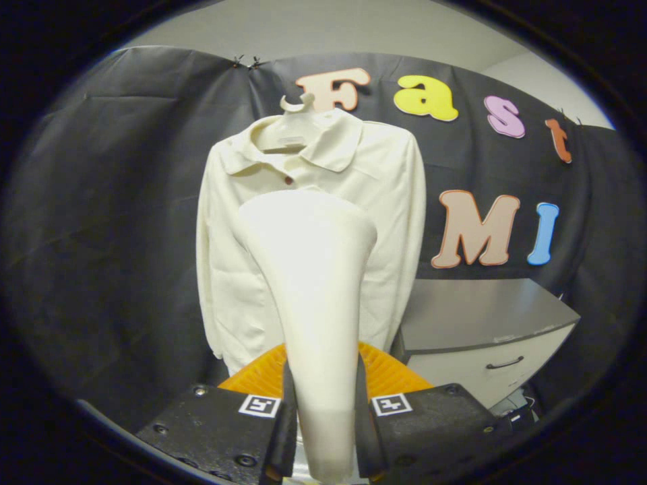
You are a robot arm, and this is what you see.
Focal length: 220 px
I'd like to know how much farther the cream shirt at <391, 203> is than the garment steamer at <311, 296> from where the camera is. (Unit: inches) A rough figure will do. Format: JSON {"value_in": 8}
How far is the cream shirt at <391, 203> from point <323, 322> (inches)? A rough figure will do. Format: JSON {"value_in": 11}
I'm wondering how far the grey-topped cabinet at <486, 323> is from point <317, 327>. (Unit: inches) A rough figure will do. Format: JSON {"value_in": 17}
